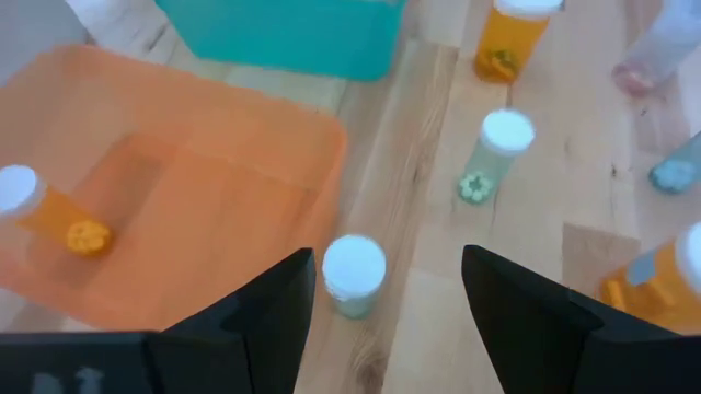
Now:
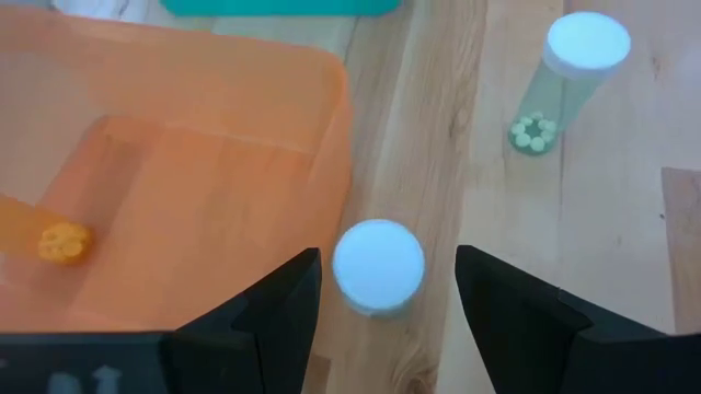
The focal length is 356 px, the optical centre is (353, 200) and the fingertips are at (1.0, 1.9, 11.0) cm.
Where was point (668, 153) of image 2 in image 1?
[569, 213]
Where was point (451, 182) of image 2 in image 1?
[411, 216]
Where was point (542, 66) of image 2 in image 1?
[479, 142]
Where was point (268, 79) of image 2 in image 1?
[281, 128]
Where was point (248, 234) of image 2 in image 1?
[248, 245]
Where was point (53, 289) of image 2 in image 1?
[72, 276]
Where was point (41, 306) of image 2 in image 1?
[59, 290]
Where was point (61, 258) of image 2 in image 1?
[85, 250]
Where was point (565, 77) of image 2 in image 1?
[494, 152]
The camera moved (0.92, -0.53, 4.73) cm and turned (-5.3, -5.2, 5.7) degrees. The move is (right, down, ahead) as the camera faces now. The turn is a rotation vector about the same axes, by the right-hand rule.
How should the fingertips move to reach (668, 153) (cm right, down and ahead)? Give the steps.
In image 1: (569, 213)
Lens distortion: small
With the camera's turn undone = (569, 213) rotated by (5.3, 5.2, -5.7) degrees = (615, 155)
Parallax in x = 615 - 668 = -53 px
Pixels from centre = 615 - 353 = 262 px
Depth = (focal length × move right - pixels from centre × move ahead) / parallax = (356 × 0.92 - 262 × 4.73) / (-53) = (327.52 - 1239.26) / (-53) = -911.74 / (-53) = 17.2 cm
Right of the camera ≈ 15.4 cm
Down from the camera ≈ -2.3 cm
Offset = (right, down, depth) - fingertips = (15.4, -2.3, 17.2) - (1.0, 1.9, 11.0) = (14.4, -4.2, 6.2) cm
Between the fingers? no
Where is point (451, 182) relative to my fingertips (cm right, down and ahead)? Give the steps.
In image 1: (411, 216)
Lens distortion: small
With the camera's turn undone = (411, 216) rotated by (5.3, 5.2, -5.7) degrees = (444, 175)
Parallax in x = 444 - 451 = -7 px, too small to triangulate
Depth ≈ 17.5 cm
Right of the camera = (x - centre x) × depth / focal length = (451 - 353) × 17.5 / 356 = 4.8 cm
Down from the camera = (y - centre y) × depth / focal length = (182 - 200) × 17.5 / 356 = -0.9 cm
Offset = (right, down, depth) - fingertips = (4.8, -0.9, 17.5) - (1.0, 1.9, 11.0) = (3.8, -2.8, 6.5) cm
Between the fingers? no
